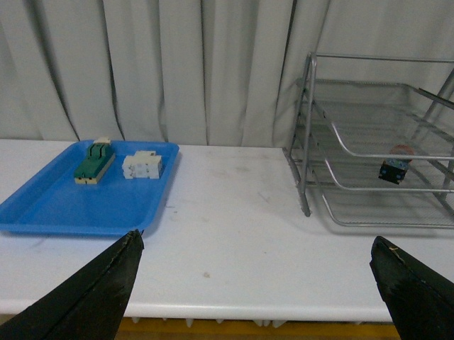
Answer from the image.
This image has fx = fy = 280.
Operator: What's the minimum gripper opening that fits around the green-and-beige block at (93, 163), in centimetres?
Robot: 5.6 cm
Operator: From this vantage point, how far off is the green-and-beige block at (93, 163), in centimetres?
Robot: 60.9 cm
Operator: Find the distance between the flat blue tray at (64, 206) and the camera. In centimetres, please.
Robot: 53.1 cm
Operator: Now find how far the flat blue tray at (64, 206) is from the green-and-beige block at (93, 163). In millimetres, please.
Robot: 116 mm
